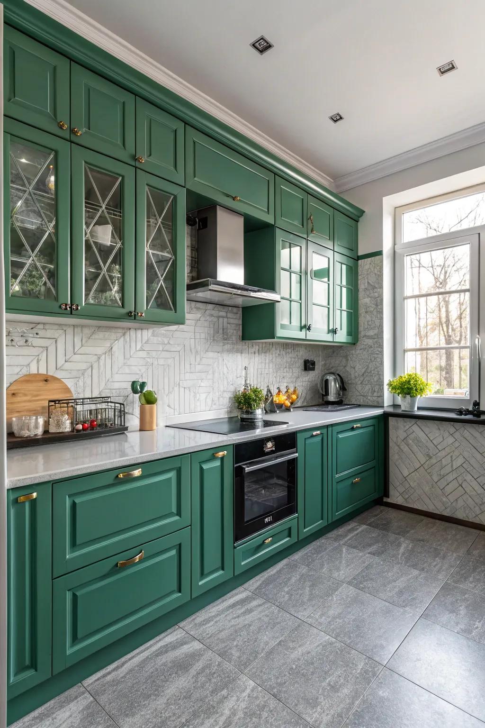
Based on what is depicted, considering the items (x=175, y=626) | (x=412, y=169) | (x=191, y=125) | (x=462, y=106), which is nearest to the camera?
(x=175, y=626)

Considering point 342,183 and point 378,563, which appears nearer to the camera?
point 378,563

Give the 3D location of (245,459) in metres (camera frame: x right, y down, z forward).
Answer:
(0.01, 0.52, 2.31)

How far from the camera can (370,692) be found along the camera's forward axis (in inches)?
62.7

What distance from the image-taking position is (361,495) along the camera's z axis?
3.37 m

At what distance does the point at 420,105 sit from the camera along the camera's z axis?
2.98 metres

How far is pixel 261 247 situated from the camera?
10.3 feet

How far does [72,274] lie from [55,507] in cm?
100

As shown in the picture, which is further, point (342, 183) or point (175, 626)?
point (342, 183)

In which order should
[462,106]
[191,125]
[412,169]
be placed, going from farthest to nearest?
[412,169] > [462,106] > [191,125]

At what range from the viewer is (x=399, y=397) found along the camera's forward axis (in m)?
3.99

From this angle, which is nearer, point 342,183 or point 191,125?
point 191,125

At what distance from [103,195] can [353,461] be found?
252cm

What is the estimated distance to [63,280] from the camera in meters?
1.85

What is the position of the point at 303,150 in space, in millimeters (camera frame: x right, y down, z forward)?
(521, -1816, 3561)

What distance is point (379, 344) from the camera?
3.90 m

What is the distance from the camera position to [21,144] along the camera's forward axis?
68.2 inches

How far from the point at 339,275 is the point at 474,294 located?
114 cm

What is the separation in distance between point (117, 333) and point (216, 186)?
1.08m

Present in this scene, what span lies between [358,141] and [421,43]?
1.04 metres

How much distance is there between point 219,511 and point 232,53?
2578mm

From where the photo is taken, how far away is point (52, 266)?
1834 mm

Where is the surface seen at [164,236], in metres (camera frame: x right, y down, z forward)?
(-0.43, -0.70, 2.30)
